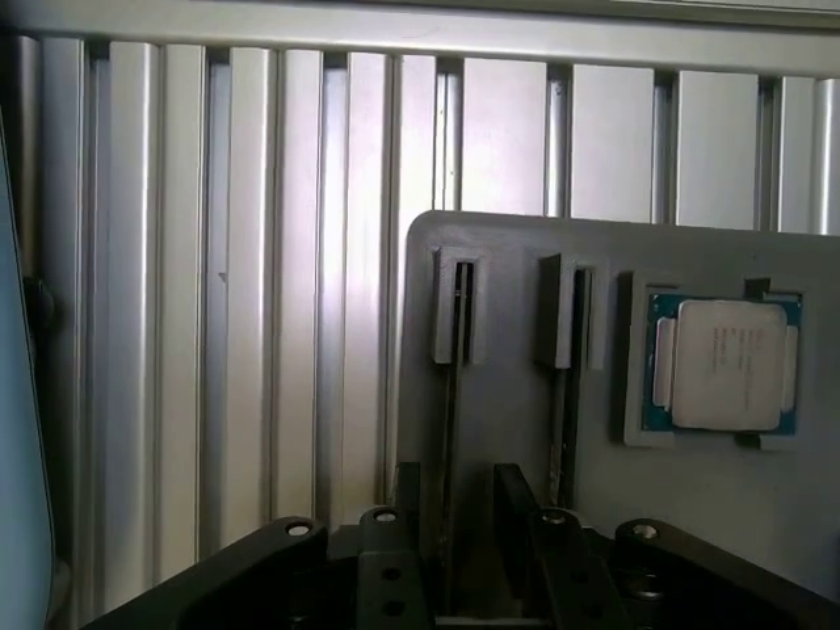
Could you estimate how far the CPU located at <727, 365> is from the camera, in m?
0.167
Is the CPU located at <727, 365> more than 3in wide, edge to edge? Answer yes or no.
no
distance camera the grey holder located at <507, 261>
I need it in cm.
17.7
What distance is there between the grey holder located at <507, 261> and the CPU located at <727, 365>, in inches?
3.1
